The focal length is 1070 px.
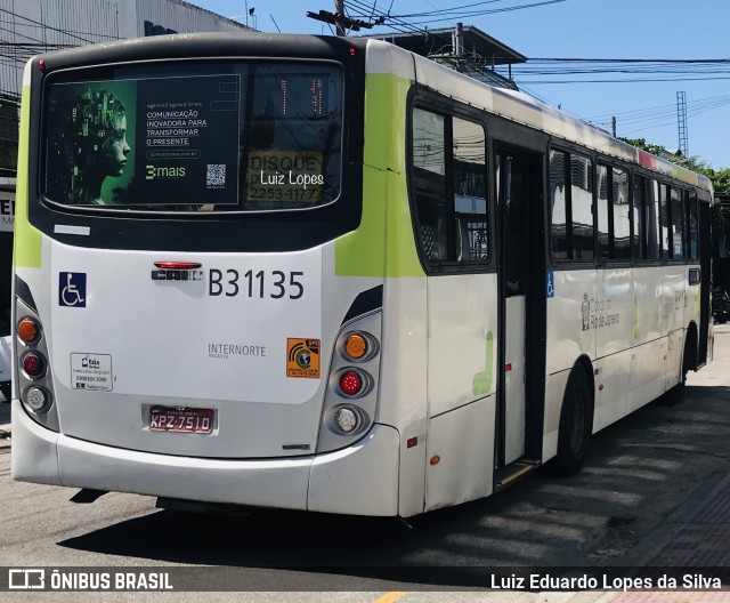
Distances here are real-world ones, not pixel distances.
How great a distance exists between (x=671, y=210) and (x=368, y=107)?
8.37 m

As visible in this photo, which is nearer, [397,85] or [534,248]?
[397,85]

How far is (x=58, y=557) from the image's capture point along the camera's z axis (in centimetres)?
654

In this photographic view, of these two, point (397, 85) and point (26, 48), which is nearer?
point (397, 85)

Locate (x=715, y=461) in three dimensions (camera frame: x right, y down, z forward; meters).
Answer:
(3.38, 1.54, 10.29)

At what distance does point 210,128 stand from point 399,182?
1193 millimetres

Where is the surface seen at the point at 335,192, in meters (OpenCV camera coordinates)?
(-0.17, -0.62, 6.12)

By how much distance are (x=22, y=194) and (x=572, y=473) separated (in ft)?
17.5

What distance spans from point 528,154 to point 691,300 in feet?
24.0

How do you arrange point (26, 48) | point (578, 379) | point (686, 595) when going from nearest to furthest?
point (686, 595) < point (578, 379) < point (26, 48)

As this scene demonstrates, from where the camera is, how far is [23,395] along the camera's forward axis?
670 cm

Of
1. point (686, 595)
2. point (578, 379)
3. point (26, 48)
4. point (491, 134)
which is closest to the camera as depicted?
point (686, 595)

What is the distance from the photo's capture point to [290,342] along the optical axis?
6.11m

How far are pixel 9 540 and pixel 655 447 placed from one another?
680 centimetres

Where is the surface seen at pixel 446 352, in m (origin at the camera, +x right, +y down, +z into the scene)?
(0.51, 0.32, 6.68)

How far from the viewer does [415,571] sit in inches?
251

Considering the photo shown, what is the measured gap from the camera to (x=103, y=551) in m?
6.71

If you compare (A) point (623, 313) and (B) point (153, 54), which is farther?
(A) point (623, 313)

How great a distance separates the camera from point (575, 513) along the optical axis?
26.7 ft

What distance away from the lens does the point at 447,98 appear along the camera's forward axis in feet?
22.4

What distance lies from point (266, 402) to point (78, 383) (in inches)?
49.1

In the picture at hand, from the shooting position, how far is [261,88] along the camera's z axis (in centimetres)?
629

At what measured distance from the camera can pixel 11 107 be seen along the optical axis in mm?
22250
